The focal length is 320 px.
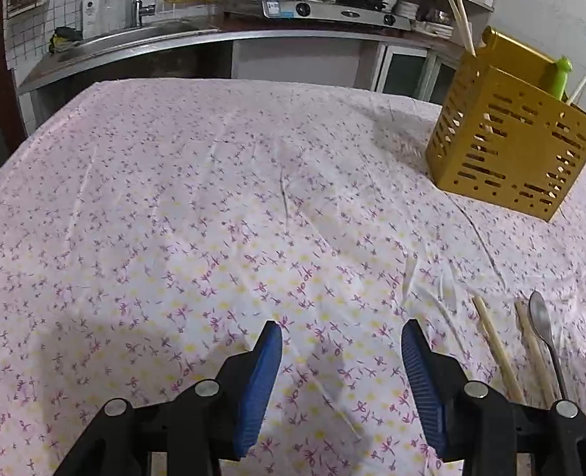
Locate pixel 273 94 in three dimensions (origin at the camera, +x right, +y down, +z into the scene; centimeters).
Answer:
(-3.0, -18.5, 38.3)

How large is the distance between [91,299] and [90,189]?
0.362 feet

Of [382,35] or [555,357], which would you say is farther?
[382,35]

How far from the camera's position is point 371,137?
327 mm

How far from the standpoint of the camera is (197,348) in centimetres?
14.9

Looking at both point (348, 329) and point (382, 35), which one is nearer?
point (348, 329)

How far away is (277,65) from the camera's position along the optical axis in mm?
941

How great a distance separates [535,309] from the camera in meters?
0.180

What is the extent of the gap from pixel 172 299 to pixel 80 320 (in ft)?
0.198

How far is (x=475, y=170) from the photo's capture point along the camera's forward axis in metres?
0.257

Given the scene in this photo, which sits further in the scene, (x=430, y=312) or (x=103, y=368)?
(x=430, y=312)

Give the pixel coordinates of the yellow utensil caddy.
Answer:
(511, 160)

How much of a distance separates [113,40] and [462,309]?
1.099 m

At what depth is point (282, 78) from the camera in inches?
39.07

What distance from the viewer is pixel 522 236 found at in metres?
0.243

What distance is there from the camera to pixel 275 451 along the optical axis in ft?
0.385

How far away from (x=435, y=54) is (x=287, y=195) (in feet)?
4.443

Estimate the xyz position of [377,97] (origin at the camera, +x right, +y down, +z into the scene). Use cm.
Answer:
(11.8, -20.9, 42.2)
